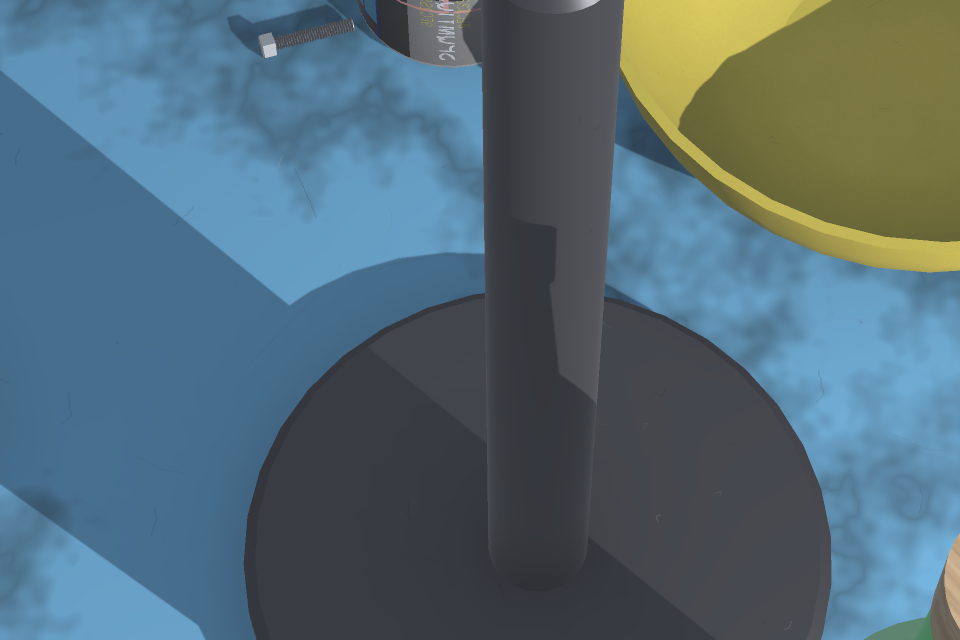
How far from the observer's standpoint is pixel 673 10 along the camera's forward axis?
759 millimetres

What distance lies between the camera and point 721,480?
0.705m

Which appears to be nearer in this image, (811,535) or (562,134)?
(562,134)

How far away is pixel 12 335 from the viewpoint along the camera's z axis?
74.0 centimetres

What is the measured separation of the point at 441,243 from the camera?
2.465ft

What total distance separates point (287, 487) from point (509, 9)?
0.260 meters

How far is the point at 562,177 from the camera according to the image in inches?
20.16

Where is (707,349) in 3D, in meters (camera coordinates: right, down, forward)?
(0.057, 0.007, 0.721)

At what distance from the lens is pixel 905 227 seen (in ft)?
2.433

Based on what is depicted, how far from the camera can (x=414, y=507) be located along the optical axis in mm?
703

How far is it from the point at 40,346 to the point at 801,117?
20.8cm

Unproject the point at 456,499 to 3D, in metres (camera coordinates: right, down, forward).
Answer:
(-0.006, 0.044, 0.704)

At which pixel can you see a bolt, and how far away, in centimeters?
[302, 36], 77.5 centimeters

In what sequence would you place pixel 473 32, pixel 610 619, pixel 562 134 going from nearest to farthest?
pixel 562 134, pixel 610 619, pixel 473 32

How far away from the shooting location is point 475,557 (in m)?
0.697

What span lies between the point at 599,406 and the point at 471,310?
4.2 cm

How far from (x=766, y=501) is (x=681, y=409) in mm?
32

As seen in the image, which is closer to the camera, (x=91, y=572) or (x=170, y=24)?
(x=91, y=572)
